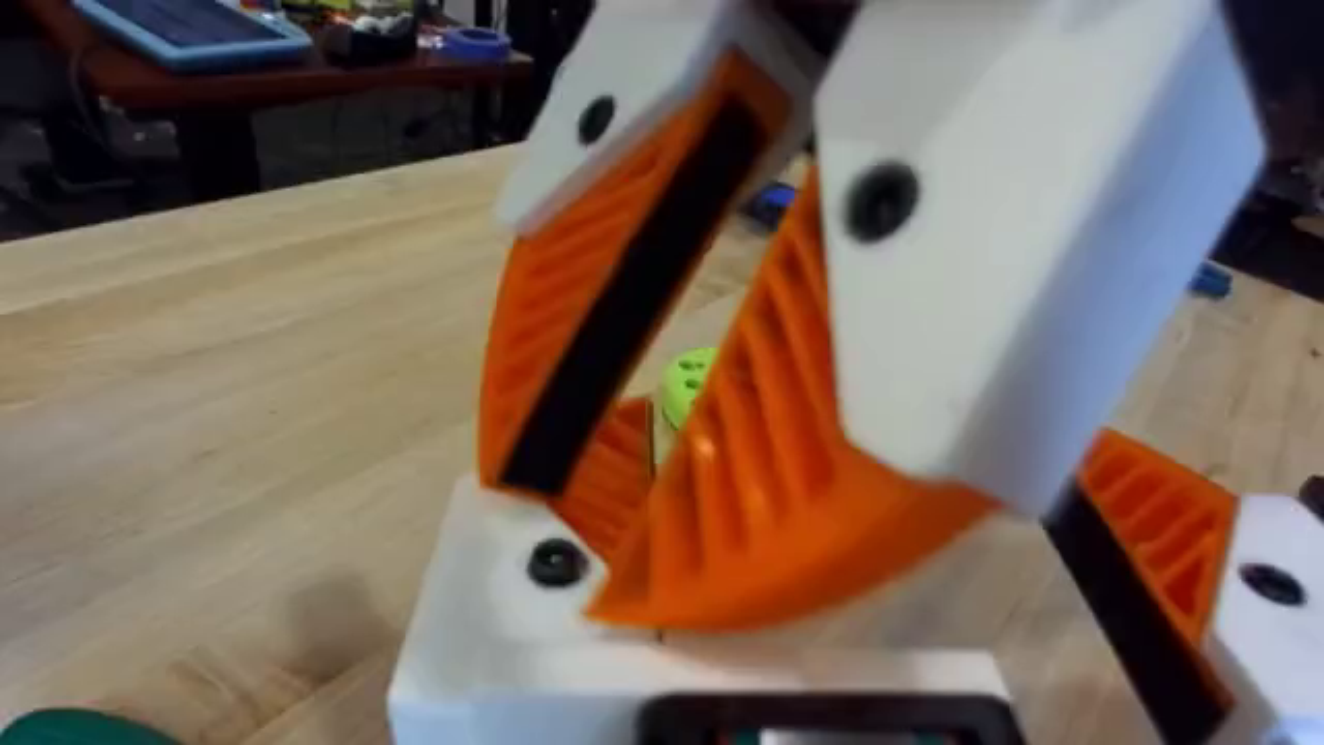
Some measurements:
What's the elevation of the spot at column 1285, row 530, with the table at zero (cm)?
20.6
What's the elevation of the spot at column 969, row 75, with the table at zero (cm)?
25.8
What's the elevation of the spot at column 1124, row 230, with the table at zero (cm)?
25.2
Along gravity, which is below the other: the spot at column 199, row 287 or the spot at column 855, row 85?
spot at column 199, row 287
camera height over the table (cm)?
27.0
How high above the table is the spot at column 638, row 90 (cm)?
24.2
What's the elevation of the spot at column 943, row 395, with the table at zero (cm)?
23.8
